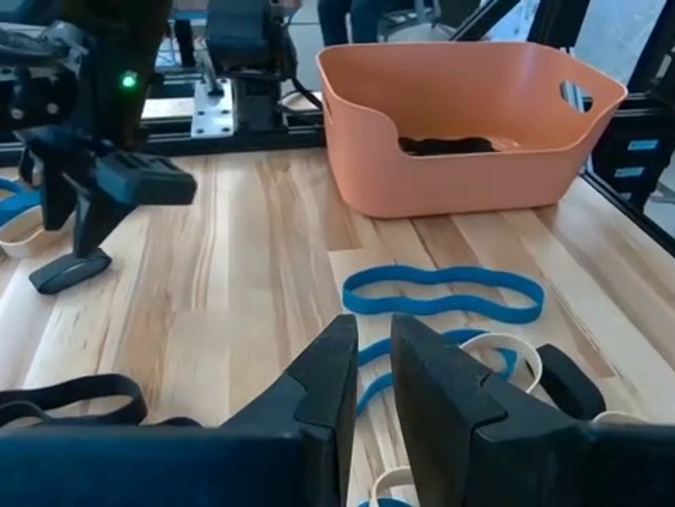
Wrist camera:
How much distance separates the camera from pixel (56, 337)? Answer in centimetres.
Looks like 32.9 centimetres.

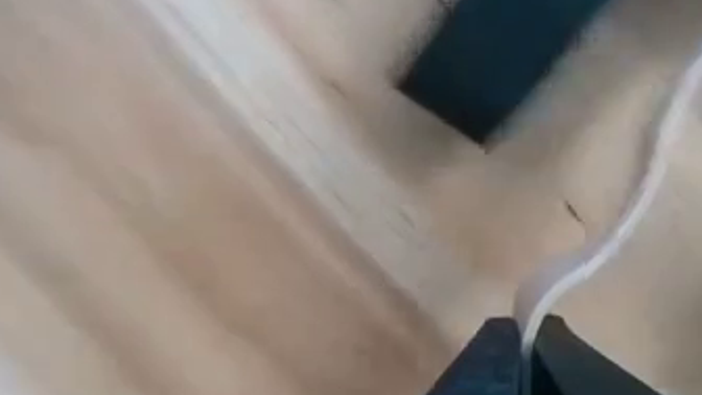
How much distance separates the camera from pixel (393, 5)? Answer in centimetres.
Looks like 11.5 centimetres.

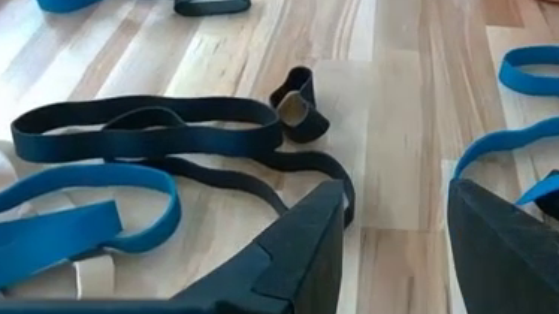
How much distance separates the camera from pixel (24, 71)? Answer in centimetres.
Looks like 35.7 centimetres.

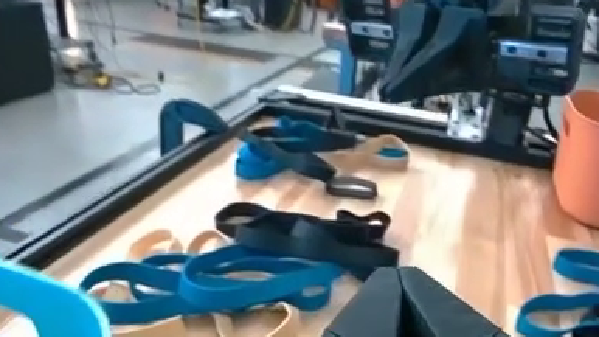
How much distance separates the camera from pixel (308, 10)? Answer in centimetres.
Looks like 578.7 centimetres.

